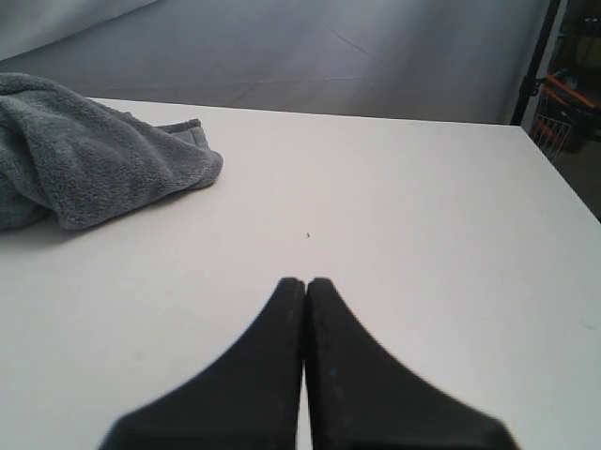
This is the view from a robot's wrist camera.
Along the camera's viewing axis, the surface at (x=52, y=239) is 404 mm out.
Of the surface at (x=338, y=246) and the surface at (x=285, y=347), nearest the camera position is the surface at (x=285, y=347).
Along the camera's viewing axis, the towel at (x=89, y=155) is 398 mm out.
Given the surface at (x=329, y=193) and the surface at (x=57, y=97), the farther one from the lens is the surface at (x=329, y=193).
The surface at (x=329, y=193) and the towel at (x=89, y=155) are 236 mm apart.
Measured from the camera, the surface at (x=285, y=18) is 1031 mm away.
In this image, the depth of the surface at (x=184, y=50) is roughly 1061 mm.
